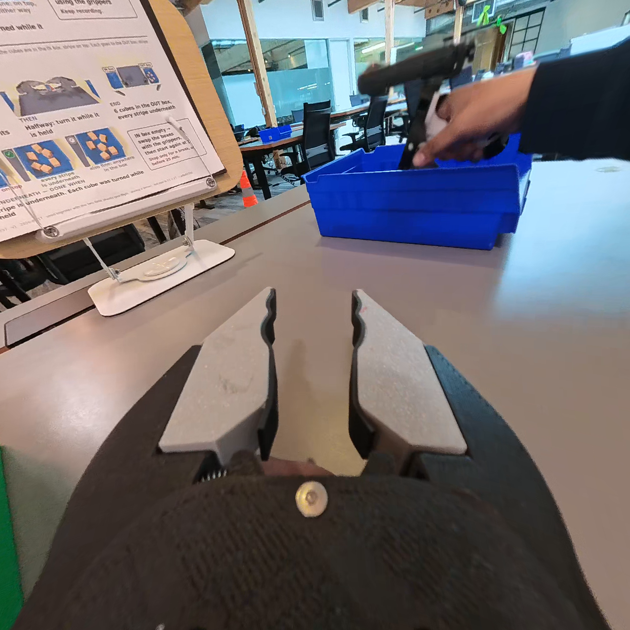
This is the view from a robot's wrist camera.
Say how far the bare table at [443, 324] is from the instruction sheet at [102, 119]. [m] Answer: About 0.444 metres.
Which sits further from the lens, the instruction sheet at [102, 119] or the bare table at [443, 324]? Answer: The instruction sheet.
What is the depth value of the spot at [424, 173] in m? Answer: About 0.317 metres.
